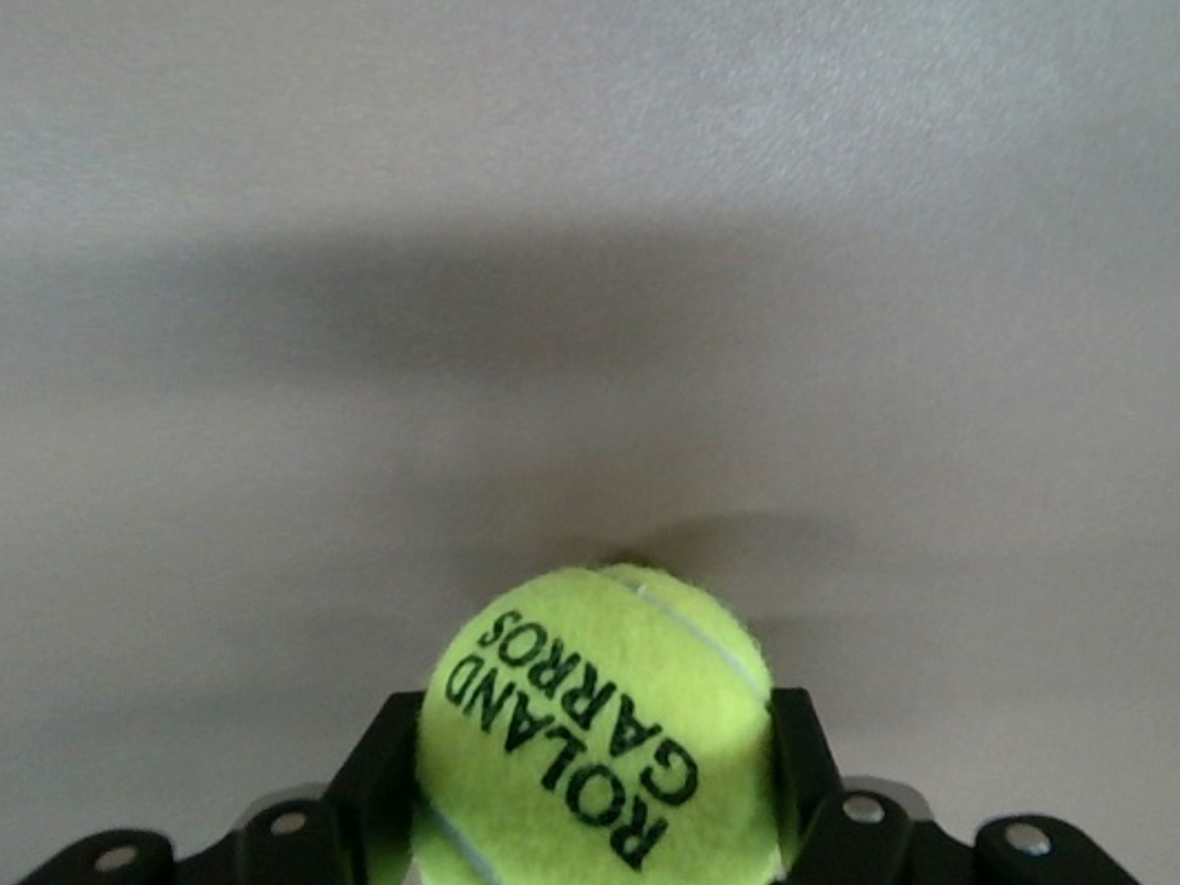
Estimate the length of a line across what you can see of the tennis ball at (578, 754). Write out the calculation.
Physical size ≈ 5.4 cm
Endpoints: (418, 754), (770, 754)
Size in pixels = 770 − 418 = 352 px
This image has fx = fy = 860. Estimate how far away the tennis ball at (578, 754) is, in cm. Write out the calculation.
Depth = focal length × physical size / size in pixels = 860 × 5.4 / 352 = 13.2 cm
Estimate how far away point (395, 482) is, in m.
0.172
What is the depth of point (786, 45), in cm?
15.1
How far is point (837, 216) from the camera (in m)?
0.158
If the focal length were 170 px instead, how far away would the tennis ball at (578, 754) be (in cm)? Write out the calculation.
Depth = focal length × physical size / size in pixels = 170 × 5.4 / 352 = 2.6 cm
